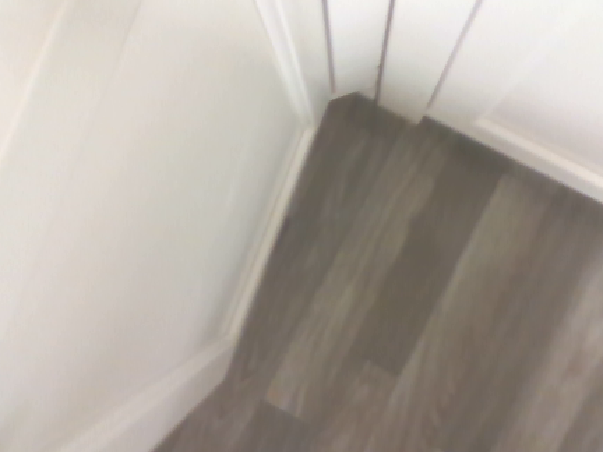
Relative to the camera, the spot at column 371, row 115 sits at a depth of 97.3 cm.
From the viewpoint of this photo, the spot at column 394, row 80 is 82.6 cm away.
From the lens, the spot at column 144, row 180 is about 33.0 cm away.
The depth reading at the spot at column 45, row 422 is 31.7 cm.
